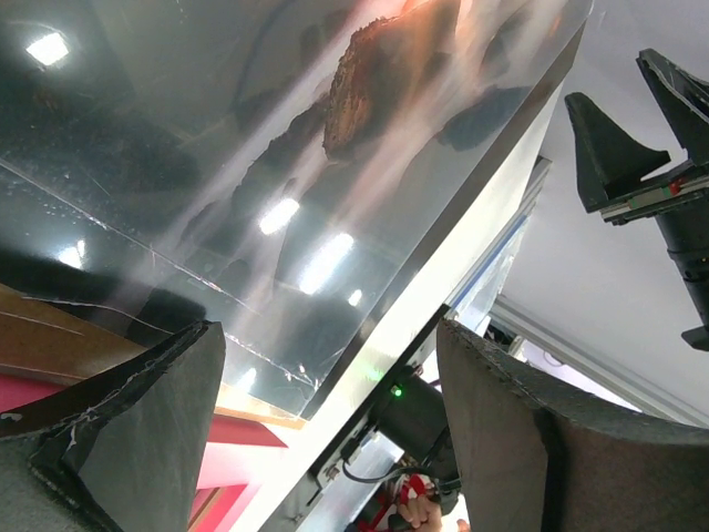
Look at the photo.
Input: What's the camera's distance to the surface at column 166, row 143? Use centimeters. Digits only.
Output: 10
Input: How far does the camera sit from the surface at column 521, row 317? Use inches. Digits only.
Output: 30
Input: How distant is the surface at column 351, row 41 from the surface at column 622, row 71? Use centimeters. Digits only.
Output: 40
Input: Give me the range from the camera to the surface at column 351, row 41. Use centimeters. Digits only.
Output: 13
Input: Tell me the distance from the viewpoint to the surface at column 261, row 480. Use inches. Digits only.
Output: 9
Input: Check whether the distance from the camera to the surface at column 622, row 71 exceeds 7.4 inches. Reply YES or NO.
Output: YES
